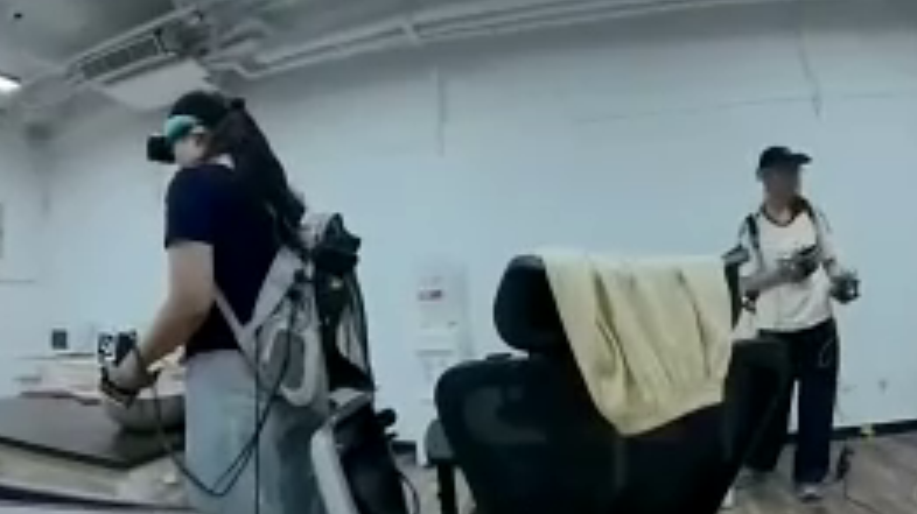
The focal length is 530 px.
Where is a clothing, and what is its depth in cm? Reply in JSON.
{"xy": [649, 333], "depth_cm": 52.5}
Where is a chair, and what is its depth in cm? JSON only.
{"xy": [565, 417], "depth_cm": 70.6}
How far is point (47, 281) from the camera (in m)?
4.507
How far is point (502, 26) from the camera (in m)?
3.069
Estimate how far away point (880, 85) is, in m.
2.724
